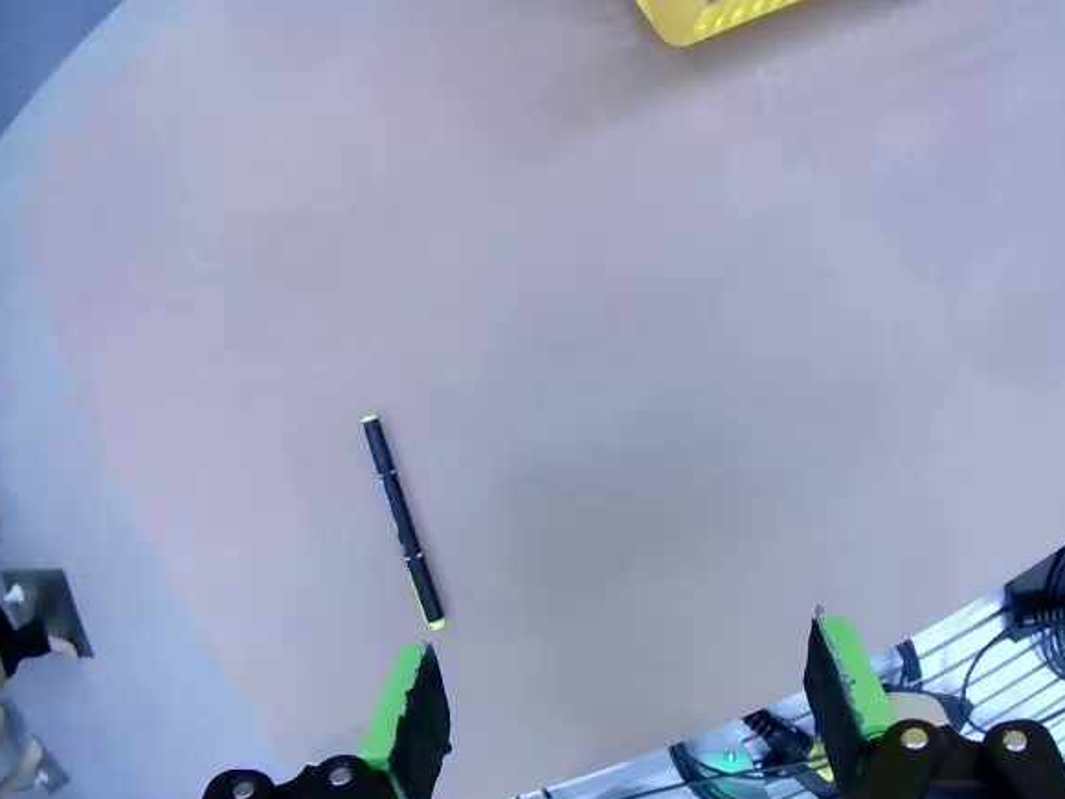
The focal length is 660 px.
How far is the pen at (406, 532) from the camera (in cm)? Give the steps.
True size ≈ 13.3 cm
Edge pixels: (367, 416), (438, 626)
Size in pixels = sqrt((438 - 367)^2 + (626 - 416)^2) = 222 px
Depth = focal length * true size / size in pixels = 660 * 13.3 / 222 = 39.5 cm
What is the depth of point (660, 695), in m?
0.39
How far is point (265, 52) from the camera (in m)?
0.33
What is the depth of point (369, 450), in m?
0.37
